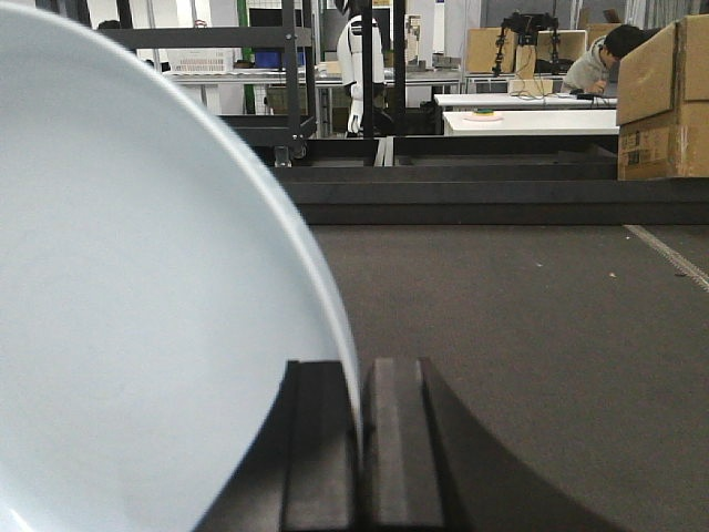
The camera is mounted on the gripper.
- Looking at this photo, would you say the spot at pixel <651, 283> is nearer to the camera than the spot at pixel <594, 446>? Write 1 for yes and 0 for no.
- 0
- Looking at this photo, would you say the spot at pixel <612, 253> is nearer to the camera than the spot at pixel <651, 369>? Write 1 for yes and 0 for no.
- 0
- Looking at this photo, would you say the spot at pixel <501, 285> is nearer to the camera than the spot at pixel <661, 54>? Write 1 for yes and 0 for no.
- 1
